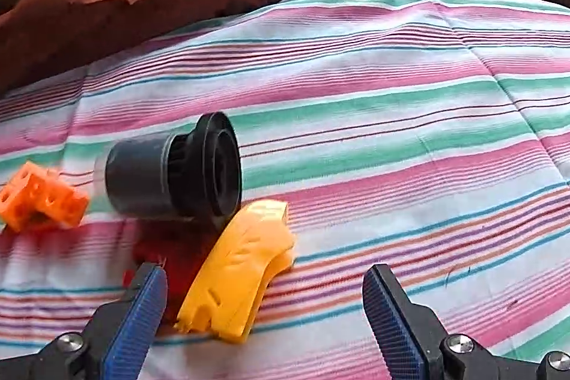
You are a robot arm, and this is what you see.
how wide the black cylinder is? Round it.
4 centimeters.
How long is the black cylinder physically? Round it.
7 centimeters.
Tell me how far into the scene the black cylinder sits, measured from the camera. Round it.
16 centimeters.
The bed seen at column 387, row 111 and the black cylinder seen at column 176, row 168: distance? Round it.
15 centimeters.
